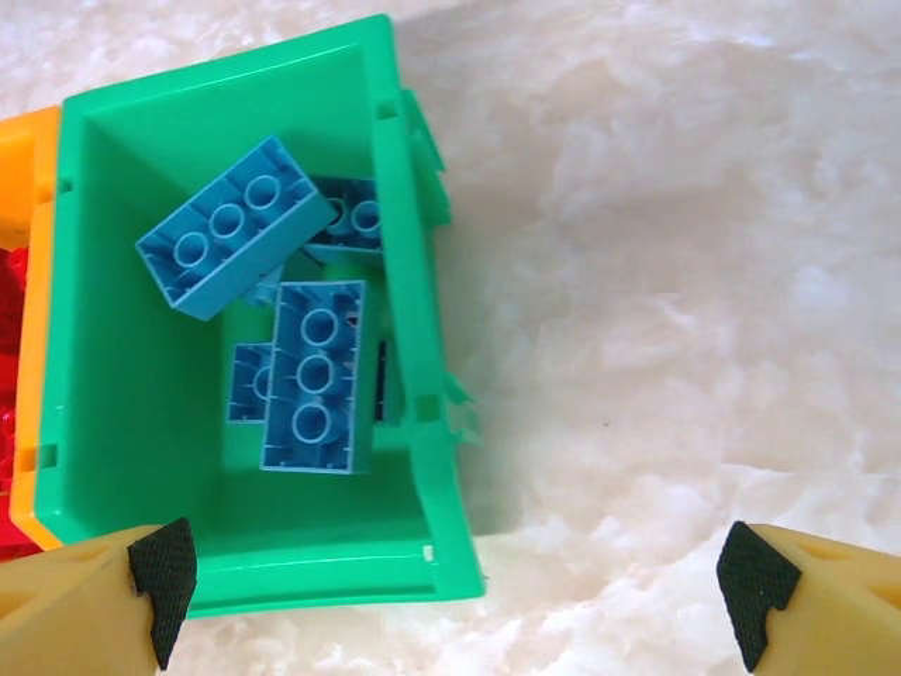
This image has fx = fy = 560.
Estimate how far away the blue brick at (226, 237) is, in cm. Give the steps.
Real size ≈ 6.4 cm
Edges: (161, 289), (306, 175)
Size in pixels = √((306 - 161)² + (289 - 175)²) = 184 px
Depth = focal length · real size / size in pixels = 560 · 6.4 / 184 = 19.5 cm
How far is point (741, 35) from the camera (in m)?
0.228
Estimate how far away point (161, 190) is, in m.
0.217
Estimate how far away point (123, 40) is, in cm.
30.1
